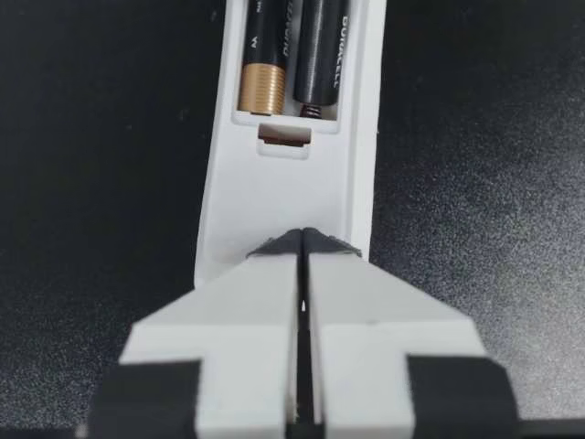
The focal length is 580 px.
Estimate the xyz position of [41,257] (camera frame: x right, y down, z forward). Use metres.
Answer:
(-0.094, 0.014, 0.204)

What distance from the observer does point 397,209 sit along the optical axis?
21.0 centimetres

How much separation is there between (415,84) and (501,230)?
0.203ft

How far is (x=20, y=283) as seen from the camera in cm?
20.3

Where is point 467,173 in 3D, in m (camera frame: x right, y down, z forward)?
(0.057, -0.016, 0.213)

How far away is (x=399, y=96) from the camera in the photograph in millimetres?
214

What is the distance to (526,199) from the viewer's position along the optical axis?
0.697 ft

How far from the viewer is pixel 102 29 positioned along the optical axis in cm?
21.2

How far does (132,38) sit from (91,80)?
0.021 metres

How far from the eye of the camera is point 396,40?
0.216 metres

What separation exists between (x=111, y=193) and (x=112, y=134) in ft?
0.069

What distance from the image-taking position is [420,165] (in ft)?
0.696

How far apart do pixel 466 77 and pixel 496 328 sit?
92mm

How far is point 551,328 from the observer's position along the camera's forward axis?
208 millimetres

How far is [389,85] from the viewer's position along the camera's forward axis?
214 mm

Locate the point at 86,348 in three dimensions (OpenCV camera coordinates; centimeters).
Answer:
(-7.7, 4.6, 20.1)
